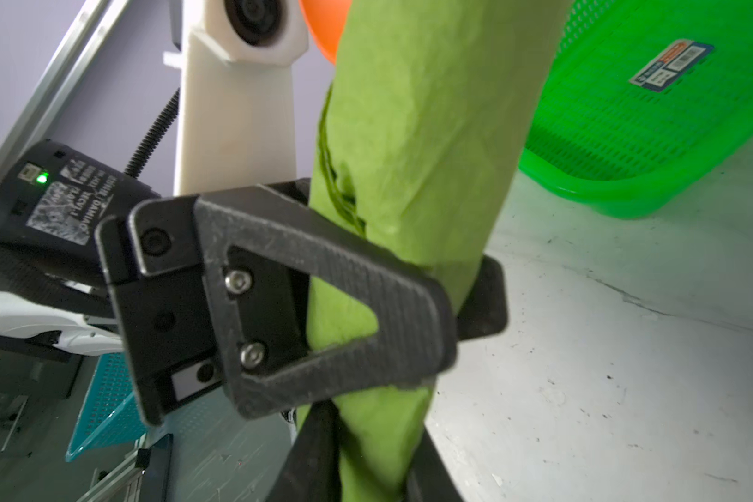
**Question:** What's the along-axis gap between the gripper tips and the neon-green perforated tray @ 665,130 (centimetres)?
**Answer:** 23.1 cm

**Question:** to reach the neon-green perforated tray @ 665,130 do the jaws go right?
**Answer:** Yes

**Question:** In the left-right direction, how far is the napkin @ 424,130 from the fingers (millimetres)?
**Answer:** Right by 11 mm

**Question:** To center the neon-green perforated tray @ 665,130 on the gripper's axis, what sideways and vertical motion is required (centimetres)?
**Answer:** Right by 28.7 cm, up by 3.6 cm

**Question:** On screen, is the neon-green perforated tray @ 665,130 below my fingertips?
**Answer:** No

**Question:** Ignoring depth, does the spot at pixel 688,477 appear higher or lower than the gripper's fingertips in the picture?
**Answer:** Lower

